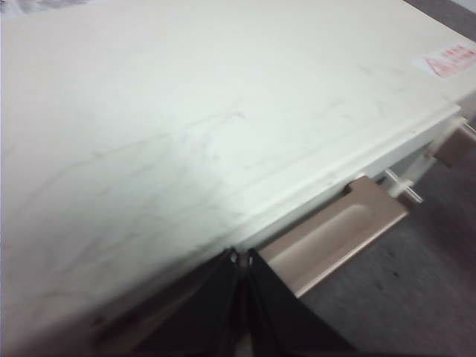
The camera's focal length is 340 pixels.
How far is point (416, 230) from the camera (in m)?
0.381
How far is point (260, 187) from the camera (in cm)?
13.7
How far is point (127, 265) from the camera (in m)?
0.113
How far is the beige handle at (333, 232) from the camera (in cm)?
13.9
